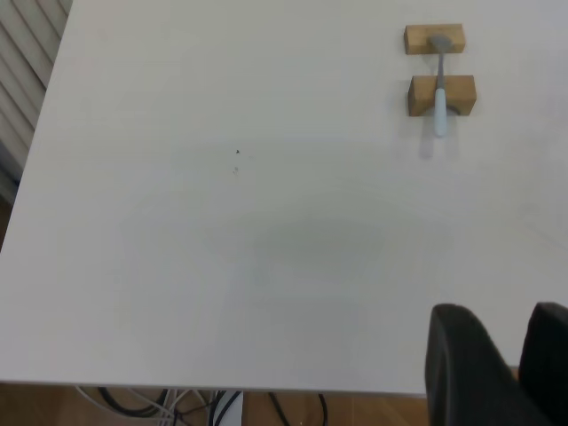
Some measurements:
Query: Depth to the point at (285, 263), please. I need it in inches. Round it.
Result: The depth is 20in.
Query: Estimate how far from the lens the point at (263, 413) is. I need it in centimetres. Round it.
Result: The point at (263, 413) sits about 99cm away.
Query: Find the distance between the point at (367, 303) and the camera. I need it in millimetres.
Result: Approximately 476mm.
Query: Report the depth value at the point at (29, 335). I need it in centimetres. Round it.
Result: The depth is 47cm.
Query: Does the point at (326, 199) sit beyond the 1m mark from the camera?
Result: no
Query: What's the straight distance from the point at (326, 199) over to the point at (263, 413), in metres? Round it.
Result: It's about 0.61m.
